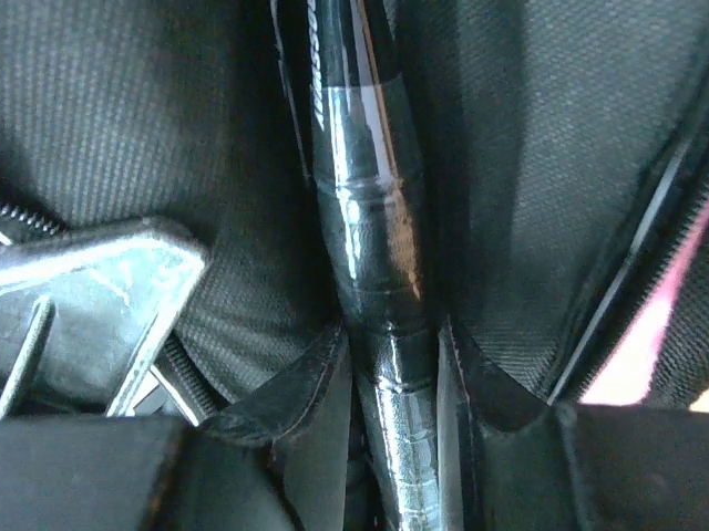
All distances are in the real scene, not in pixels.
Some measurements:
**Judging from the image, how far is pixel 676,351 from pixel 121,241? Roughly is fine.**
approx 13cm

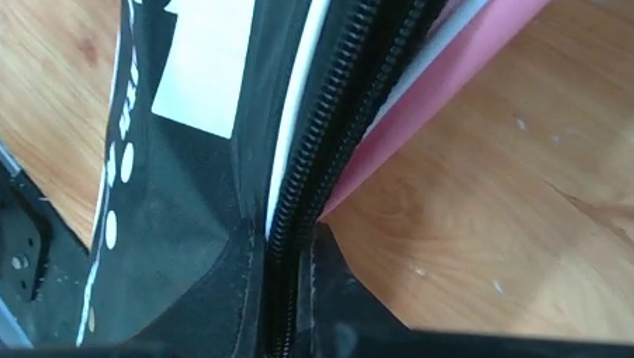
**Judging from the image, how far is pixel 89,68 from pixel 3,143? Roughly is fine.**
approx 13cm

